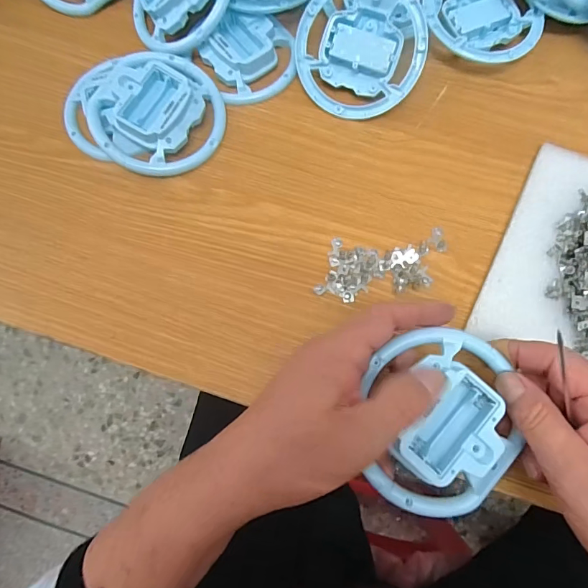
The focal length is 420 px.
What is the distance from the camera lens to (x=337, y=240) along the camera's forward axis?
0.324 meters

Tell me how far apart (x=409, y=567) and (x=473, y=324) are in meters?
0.332

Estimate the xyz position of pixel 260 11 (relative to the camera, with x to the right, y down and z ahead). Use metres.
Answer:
(-0.027, -0.242, 0.368)

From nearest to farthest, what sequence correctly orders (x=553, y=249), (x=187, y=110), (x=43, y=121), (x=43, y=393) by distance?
(x=553, y=249)
(x=187, y=110)
(x=43, y=121)
(x=43, y=393)

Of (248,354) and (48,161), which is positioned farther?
(48,161)

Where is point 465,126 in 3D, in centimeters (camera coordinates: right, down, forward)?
(14.7, -14.3, 35.0)

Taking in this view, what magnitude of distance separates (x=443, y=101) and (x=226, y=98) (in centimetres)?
18.6

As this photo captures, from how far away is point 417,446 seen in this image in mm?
225

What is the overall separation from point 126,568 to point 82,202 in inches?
10.41

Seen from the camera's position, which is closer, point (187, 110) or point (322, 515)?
point (187, 110)

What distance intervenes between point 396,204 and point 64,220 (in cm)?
26.4

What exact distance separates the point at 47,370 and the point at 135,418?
29.0 centimetres

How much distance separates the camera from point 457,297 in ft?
0.995

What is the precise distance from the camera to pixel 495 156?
340mm

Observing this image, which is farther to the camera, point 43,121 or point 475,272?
point 43,121

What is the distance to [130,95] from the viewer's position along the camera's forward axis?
1.112ft

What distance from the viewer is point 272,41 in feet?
1.223

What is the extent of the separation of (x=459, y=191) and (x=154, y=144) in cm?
24.5

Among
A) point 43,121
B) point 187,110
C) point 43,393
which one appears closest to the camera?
point 187,110

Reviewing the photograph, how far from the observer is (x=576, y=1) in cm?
34.8

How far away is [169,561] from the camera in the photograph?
0.208m

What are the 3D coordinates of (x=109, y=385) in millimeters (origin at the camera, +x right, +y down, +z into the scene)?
(-461, 233, 1096)

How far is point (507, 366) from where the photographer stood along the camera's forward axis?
23.6 cm
